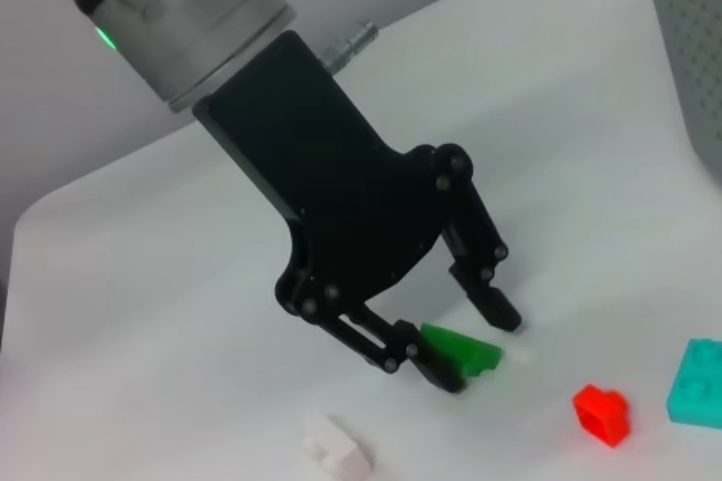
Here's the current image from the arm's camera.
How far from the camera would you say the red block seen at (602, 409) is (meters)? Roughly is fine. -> 0.32 m.
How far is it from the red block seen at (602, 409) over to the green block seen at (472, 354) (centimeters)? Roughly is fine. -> 7 cm.
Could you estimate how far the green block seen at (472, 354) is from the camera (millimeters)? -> 374 mm.
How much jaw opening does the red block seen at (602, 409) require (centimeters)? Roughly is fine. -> 2 cm.
